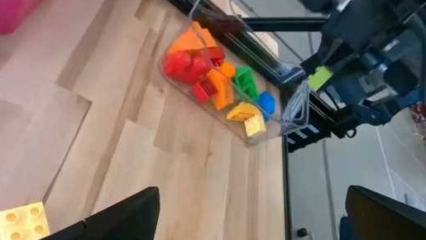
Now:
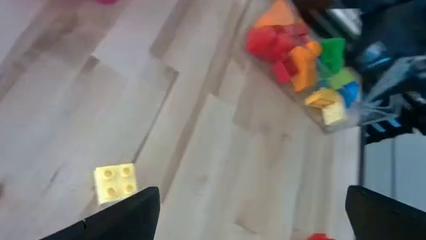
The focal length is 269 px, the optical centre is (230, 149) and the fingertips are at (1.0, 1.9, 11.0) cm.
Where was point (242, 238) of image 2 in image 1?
out of view
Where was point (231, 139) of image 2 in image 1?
[153, 163]
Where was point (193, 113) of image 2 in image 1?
[111, 141]
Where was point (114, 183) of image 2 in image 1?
[19, 226]
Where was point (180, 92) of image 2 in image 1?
[95, 121]
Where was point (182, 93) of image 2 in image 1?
[97, 123]
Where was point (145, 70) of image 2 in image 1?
[53, 102]
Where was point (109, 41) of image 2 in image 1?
[6, 75]
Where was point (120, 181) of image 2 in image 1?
[27, 223]
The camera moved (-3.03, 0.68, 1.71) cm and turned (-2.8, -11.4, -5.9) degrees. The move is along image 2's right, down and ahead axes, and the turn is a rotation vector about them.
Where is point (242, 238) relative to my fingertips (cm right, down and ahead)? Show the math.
In image 1: out of view, so can't triangulate
Depth by eye ≈ 31.6 cm
Right of the camera = (x - centre x) × depth / focal length = (242 - 230) × 31.6 / 269 = 1.4 cm
Down from the camera = (y - centre y) × depth / focal length = (238 - 149) × 31.6 / 269 = 10.5 cm
Offset = (right, down, depth) - fingertips = (1.4, 10.5, 31.6) - (1.0, 1.9, 11.0) = (0.4, 8.6, 20.6) cm
Between the fingers? no
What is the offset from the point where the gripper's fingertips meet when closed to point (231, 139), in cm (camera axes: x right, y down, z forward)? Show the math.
In image 1: (153, 163)
Lens distortion: small
With the camera's turn undone = (153, 163) rotated by (2.8, 11.4, 5.9) degrees = (208, 145)
Disparity in x = 208 - 231 = -23 px
Pixels from centre = 208 - 230 = -22 px
Depth = (focal length × move right - pixels from centre × move ahead) / disparity = (269 × (-3.03) - (-22) × 1.71) / (-23) = (-815.07 - (-37.62)) / (-23) = -777.45 / (-23) = 33.8 cm
Right of the camera = (x - centre x) × depth / focal length = (231 - 230) × 33.8 / 269 = 0.1 cm
Down from the camera = (y - centre y) × depth / focal length = (139 - 149) × 33.8 / 269 = -1.3 cm
Offset = (right, down, depth) - fingertips = (0.1, -1.3, 33.8) - (1.0, 1.9, 11.0) = (-0.9, -3.2, 22.8) cm
Between the fingers? no
